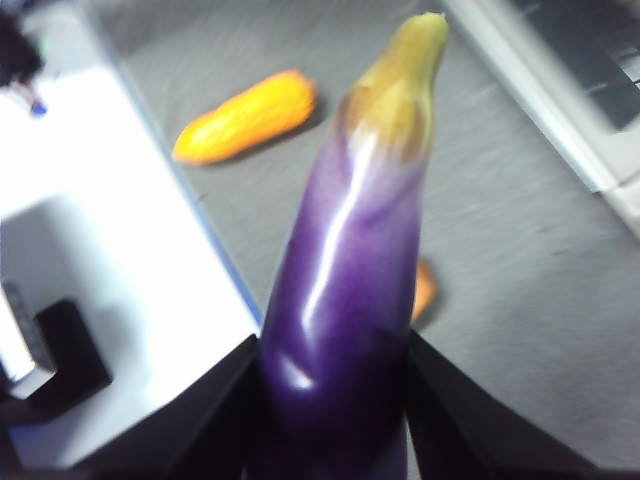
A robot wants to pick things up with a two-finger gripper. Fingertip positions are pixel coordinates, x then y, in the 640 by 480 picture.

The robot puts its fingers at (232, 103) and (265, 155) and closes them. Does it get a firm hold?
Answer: Yes

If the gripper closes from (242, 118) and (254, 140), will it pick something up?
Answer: No

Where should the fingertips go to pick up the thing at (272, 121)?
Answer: [[212, 102], [268, 166]]

